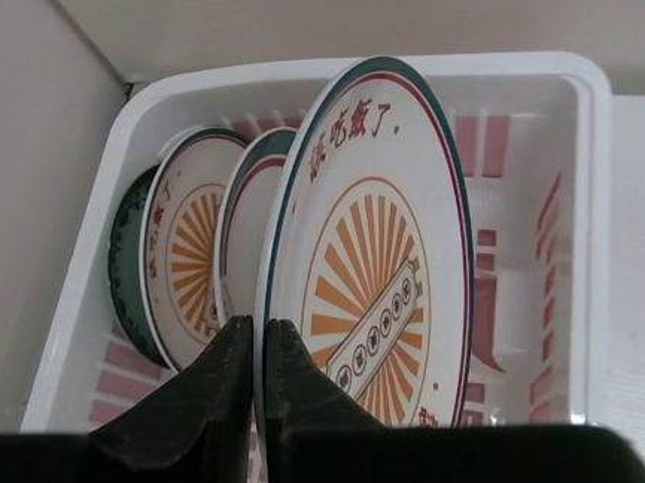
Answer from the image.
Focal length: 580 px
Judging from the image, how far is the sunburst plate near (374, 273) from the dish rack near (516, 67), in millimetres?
198 mm
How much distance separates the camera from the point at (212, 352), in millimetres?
114 mm
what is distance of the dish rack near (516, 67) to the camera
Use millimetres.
351 mm
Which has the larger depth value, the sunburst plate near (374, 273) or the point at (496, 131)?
The point at (496, 131)
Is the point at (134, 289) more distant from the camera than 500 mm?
No
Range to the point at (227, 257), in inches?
12.8 in
